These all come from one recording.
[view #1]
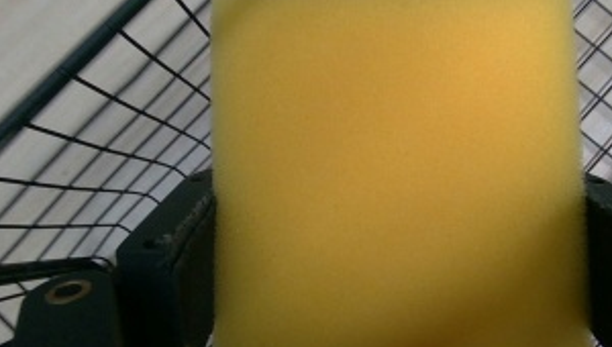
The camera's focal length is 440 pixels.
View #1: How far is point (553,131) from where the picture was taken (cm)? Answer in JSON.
{"answer_cm": 8}

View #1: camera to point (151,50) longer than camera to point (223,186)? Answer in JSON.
{"answer": true}

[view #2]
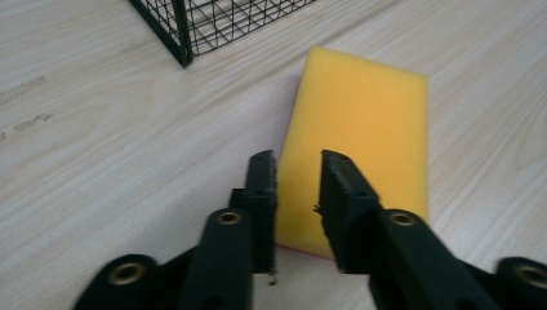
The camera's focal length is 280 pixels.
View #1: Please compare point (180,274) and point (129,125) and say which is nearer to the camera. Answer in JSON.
{"answer": "point (180,274)"}

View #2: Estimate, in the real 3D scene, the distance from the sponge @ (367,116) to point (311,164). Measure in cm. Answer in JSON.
{"answer_cm": 5}

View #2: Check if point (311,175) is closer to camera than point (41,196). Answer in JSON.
{"answer": true}

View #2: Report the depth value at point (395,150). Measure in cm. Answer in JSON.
{"answer_cm": 14}

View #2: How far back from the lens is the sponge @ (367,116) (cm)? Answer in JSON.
{"answer_cm": 14}

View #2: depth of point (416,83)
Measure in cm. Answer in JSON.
{"answer_cm": 16}

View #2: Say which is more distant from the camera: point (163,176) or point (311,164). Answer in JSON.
{"answer": "point (163,176)"}

